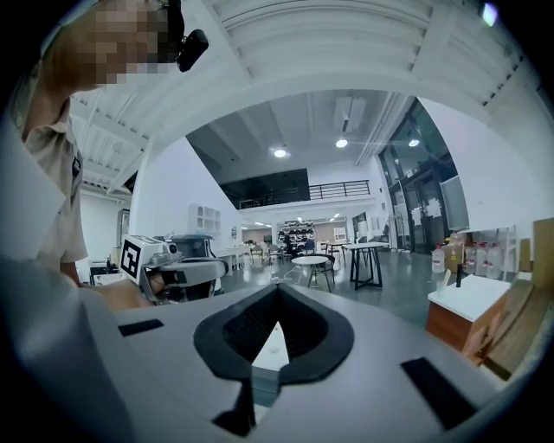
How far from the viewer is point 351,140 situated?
560.0 centimetres

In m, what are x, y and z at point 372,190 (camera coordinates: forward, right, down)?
(5.949, 4.907, -1.560)

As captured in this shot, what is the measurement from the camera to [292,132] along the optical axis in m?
5.92

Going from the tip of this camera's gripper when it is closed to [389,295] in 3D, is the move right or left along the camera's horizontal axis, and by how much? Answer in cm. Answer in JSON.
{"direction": "right", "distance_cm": 165.7}

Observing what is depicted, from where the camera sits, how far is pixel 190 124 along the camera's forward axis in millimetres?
1212

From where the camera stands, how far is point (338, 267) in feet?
11.74

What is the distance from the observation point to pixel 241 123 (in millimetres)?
5237

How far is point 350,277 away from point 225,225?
406.0 centimetres

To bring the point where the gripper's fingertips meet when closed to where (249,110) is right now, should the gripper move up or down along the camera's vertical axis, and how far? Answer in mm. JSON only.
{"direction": "up", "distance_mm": 4799}

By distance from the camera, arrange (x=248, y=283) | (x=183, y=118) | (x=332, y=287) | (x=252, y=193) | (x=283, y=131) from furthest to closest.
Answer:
(x=252, y=193), (x=283, y=131), (x=248, y=283), (x=332, y=287), (x=183, y=118)

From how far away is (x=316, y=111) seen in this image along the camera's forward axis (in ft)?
14.93

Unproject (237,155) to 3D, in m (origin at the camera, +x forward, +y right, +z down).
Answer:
(7.334, -2.576, -4.002)

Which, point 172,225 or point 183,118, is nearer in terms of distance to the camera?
point 183,118

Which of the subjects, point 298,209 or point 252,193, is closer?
point 298,209

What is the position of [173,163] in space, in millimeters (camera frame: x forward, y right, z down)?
(2400, -2461, -1311)

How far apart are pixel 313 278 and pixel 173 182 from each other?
3.96 meters

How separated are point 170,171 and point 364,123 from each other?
24.365 feet

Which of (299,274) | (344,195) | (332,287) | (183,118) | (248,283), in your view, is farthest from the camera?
(344,195)

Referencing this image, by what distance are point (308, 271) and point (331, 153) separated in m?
6.53

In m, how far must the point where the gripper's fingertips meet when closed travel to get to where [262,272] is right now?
4.09

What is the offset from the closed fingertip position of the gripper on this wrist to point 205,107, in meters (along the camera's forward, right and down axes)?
(0.948, -0.808, -1.296)

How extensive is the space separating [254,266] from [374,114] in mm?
7859

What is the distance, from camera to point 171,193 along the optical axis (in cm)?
238.7

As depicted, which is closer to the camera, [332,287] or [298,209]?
[332,287]

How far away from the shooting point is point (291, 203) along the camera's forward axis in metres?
6.80

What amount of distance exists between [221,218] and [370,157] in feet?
24.22

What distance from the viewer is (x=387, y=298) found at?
140.8 cm
